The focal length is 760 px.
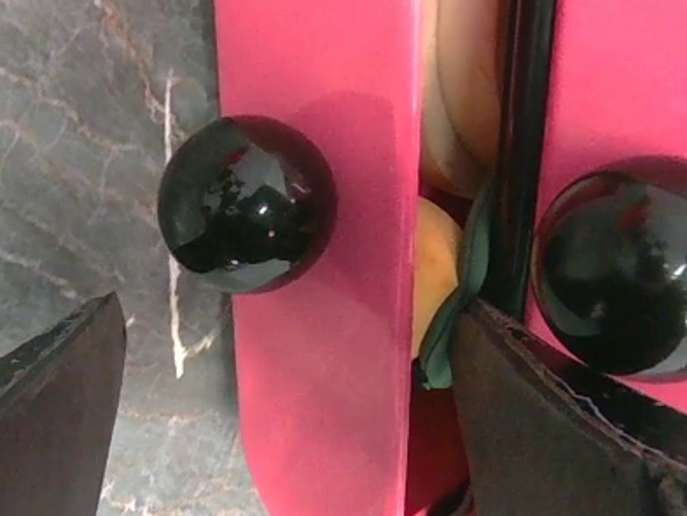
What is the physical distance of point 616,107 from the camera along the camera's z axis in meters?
0.115

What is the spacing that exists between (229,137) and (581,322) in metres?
0.060

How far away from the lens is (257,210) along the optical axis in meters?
0.119

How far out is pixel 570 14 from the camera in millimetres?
115

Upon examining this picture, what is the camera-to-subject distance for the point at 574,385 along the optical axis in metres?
0.098

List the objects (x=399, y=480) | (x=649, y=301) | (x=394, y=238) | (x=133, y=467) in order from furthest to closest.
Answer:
1. (x=133, y=467)
2. (x=399, y=480)
3. (x=394, y=238)
4. (x=649, y=301)

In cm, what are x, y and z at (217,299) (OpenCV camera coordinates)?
(-3.0, 1.0, 17.7)

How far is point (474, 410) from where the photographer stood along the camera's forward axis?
129 millimetres

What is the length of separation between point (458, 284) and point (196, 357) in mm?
69

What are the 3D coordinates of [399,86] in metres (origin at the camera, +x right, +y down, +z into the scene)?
(0.008, -0.026, 0.114)

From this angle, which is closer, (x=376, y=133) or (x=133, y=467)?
(x=376, y=133)

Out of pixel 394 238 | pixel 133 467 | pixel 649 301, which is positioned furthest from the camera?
pixel 133 467

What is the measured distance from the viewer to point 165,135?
0.502 feet

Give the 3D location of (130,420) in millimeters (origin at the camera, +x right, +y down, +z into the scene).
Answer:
(-48, 36, 169)

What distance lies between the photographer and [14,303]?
0.461 feet

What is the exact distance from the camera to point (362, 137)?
0.122m

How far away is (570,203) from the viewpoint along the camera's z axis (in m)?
0.110

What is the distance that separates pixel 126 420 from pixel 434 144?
9.1cm

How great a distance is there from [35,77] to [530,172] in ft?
0.288

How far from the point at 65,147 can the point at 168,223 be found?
3.2 cm

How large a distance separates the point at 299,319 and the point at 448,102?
0.050 meters

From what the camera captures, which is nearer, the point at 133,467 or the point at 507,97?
the point at 507,97

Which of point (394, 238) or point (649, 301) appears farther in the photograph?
point (394, 238)
